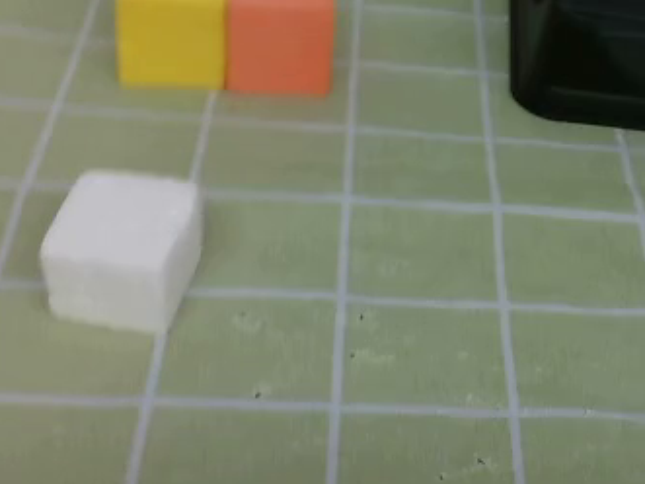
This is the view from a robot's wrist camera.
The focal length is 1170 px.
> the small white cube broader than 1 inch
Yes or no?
yes
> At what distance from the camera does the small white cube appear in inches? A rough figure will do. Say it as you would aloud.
thirteen inches
